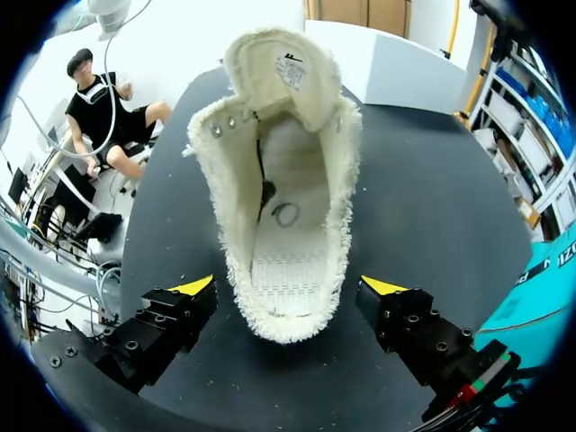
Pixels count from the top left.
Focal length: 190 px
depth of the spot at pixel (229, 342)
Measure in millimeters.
119
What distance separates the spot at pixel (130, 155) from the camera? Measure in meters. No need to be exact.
1.28
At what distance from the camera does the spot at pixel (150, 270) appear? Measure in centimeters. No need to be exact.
15
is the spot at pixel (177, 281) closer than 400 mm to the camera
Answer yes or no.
Yes
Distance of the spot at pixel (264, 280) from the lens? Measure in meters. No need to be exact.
0.13
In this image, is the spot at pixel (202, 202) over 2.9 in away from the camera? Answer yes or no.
Yes
